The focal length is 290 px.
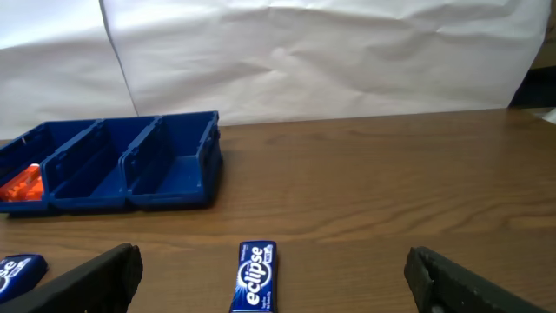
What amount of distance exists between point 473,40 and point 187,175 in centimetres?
56.3

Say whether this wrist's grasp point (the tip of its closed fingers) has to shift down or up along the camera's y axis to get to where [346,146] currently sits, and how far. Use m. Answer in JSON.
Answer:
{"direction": "up", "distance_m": 0.053}

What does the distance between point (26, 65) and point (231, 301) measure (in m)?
0.60

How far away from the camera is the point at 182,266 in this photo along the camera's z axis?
298mm

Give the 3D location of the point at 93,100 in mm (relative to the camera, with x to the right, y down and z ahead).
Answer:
(-371, -119, 572)

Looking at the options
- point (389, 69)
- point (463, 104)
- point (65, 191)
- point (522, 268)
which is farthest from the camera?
point (463, 104)

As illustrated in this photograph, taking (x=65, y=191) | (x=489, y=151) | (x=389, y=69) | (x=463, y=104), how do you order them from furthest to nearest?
(x=463, y=104) > (x=389, y=69) > (x=489, y=151) > (x=65, y=191)

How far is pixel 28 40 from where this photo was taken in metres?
0.51

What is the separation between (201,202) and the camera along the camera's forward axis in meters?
0.36

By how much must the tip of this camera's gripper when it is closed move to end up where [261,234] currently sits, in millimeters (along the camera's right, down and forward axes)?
(-18, 57, 231)

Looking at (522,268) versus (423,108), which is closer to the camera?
(522,268)

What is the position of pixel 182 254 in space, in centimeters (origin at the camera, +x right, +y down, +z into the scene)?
(-10.4, 10.4, 31.2)

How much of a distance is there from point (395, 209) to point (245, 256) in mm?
196

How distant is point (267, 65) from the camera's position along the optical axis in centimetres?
53.6

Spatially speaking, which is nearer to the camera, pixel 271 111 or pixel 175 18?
pixel 175 18

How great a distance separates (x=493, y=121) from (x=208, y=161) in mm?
543

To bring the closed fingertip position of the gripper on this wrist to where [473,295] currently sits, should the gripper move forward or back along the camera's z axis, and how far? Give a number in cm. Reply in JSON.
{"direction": "back", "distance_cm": 3.1}

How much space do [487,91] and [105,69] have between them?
760 mm

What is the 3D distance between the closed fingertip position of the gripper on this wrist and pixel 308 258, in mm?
212

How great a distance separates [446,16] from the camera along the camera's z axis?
49.8cm

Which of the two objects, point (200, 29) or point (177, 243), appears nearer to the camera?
point (177, 243)

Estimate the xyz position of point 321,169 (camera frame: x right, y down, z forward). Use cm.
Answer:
(7.0, 1.5, 43.9)

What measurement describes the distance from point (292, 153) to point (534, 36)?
0.50 m

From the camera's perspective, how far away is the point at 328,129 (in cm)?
55.4

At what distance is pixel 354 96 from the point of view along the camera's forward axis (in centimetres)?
56.7

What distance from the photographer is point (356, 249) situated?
0.30 meters

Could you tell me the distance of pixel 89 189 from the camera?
40.6cm
